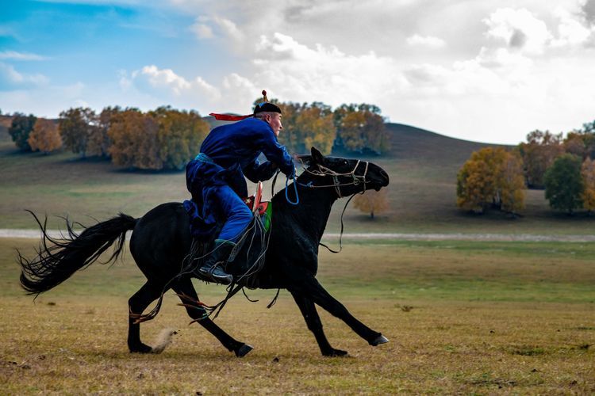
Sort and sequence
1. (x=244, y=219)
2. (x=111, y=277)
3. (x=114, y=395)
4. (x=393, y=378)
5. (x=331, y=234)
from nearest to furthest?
1. (x=114, y=395)
2. (x=393, y=378)
3. (x=244, y=219)
4. (x=111, y=277)
5. (x=331, y=234)

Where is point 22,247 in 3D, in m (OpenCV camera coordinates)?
(-17.93, 3.23, 48.09)

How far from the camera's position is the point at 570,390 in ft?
22.6

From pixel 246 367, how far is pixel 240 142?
9.43ft

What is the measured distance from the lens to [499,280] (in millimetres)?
35844

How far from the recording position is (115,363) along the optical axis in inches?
325

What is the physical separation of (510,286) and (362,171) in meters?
25.1

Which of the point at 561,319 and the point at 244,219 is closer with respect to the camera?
the point at 244,219

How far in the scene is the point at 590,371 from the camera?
26.5 feet

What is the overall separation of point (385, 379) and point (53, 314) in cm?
1083

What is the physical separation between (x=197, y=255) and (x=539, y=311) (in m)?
14.1

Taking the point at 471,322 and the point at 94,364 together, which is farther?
the point at 471,322

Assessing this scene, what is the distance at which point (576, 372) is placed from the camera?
7.98 meters

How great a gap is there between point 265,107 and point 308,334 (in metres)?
4.44

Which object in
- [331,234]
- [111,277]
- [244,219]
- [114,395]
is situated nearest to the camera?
[114,395]

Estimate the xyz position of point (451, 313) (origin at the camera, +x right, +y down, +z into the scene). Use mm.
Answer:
(3975, 2989, 19094)

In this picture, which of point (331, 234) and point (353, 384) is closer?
point (353, 384)

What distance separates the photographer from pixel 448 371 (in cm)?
799

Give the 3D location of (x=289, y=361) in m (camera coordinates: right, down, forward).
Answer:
(-0.10, 1.93, 8.70)

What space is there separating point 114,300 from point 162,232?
1663 cm

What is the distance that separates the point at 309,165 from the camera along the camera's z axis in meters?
9.95

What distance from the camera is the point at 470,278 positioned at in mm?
36719

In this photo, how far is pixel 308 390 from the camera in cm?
676
